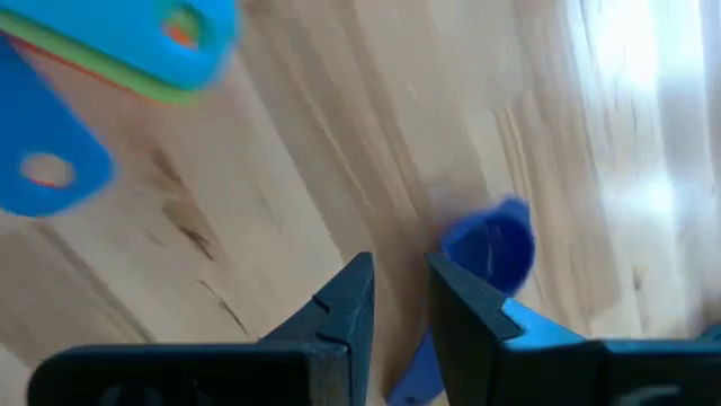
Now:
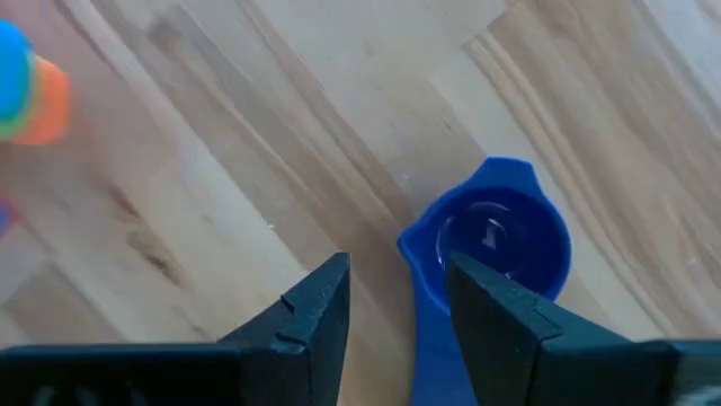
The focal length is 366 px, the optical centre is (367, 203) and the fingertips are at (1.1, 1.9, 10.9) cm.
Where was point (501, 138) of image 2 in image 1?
[499, 180]
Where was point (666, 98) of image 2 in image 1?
[580, 173]
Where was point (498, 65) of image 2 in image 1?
[509, 130]
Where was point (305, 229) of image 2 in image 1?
[351, 224]
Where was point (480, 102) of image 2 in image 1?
[493, 152]
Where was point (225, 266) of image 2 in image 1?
[269, 247]
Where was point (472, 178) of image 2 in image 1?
[497, 209]
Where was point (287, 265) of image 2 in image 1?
[330, 251]
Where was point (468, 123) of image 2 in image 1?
[483, 165]
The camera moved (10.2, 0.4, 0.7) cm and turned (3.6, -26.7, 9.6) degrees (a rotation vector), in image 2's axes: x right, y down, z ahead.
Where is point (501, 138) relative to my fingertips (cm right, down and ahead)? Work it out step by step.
Same point in image 1: (499, 180)
Lens distortion: small
With the camera's turn undone = (499, 180) rotated by (-3.6, 26.7, -9.6) degrees = (744, 152)
Disparity in x = 744 − 501 = 243 px
Pixels from centre = 744 − 367 = 377 px
Depth = (focal length × move right − pixels from centre × move ahead) ÷ disparity = (366 × 10.2 − 377 × 0.7) ÷ 243 = (3733.2 − 263.9) ÷ 243 = 3469.3 ÷ 243 = 14.3 cm
Right of the camera = (x − centre x) × depth ÷ focal length = (501 − 367) × 14.3 ÷ 366 = 5.2 cm
Down from the camera = (y − centre y) × depth ÷ focal length = (138 − 203) × 14.3 ÷ 366 = -2.5 cm
From the fingertips = (right, down, depth) − fingertips = (5.2, -2.5, 14.3) − (1.1, 1.9, 10.9) = (4.1, -4.4, 3.4) cm
If I closed now, would that point be between the fingertips? no
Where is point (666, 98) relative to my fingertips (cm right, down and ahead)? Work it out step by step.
Same point in image 1: (580, 173)
Lens distortion: small
With the camera's turn undone = (580, 173) rotated by (-3.6, 26.7, -9.6) degrees = (909, 112)
Disparity in x = 909 − 666 = 243 px
Pixels from centre = 909 − 367 = 542 px
Depth = (focal length × move right − pixels from centre × move ahead) ÷ disparity = (366 × 10.2 − 542 × 0.7) ÷ 243 = (3733.2 − 379.4) ÷ 243 = 3353.8 ÷ 243 = 13.8 cm
Right of the camera = (x − centre x) × depth ÷ focal length = (666 − 367) × 13.8 ÷ 366 = 11.3 cm
Down from the camera = (y − centre y) × depth ÷ focal length = (98 − 203) × 13.8 ÷ 366 = -4.0 cm
From the fingertips = (right, down, depth) − fingertips = (11.3, -4.0, 13.8) − (1.1, 1.9, 10.9) = (10.2, -5.9, 2.9) cm
If I closed now, would that point be between the fingertips? no
